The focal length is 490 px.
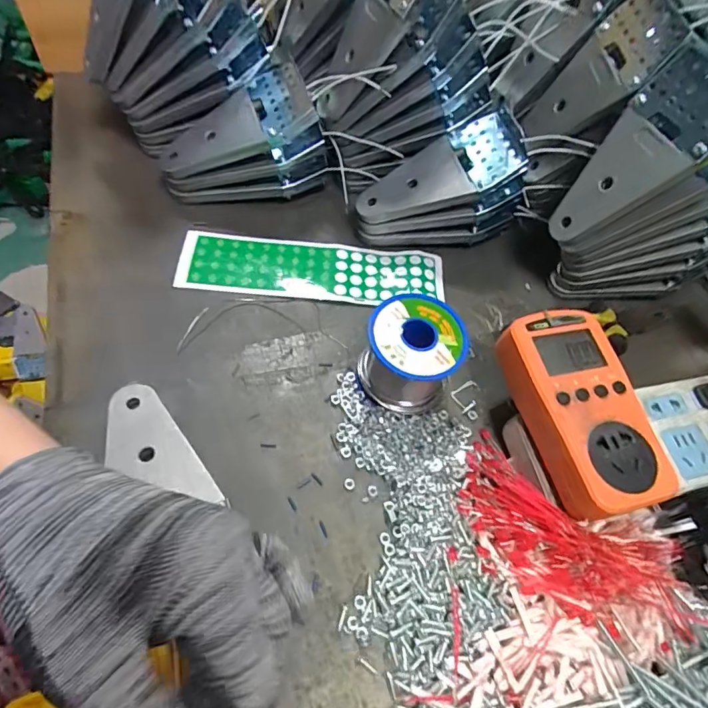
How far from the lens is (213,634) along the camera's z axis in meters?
0.155

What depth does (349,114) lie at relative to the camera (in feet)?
1.334

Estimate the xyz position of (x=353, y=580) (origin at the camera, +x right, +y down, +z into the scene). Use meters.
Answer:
(-0.001, 0.137, 0.295)

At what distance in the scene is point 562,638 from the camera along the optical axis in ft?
0.919

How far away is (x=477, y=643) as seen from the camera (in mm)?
278

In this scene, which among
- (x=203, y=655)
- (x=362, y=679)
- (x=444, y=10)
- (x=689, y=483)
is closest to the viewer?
(x=203, y=655)

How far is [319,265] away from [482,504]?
0.229 meters

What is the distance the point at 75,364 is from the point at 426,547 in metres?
0.274

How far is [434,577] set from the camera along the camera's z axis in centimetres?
29.4

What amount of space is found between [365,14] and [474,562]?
405 mm

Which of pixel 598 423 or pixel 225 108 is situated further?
pixel 225 108

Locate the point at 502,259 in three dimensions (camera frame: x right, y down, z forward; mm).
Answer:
(139, -89, 459)

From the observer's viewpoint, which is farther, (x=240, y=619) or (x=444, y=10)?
(x=444, y=10)

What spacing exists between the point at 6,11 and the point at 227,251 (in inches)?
93.92

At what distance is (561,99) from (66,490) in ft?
1.422

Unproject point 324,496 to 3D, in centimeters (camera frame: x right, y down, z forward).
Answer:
(-1.9, 9.3, 31.9)

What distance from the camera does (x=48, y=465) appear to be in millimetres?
180

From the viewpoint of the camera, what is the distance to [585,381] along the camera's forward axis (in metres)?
0.303

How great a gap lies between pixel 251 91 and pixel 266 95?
0.013m

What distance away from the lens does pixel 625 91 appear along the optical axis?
35.1cm

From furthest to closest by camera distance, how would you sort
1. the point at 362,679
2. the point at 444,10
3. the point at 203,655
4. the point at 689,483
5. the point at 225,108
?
the point at 225,108
the point at 444,10
the point at 689,483
the point at 362,679
the point at 203,655

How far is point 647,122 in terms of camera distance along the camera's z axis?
0.334 m
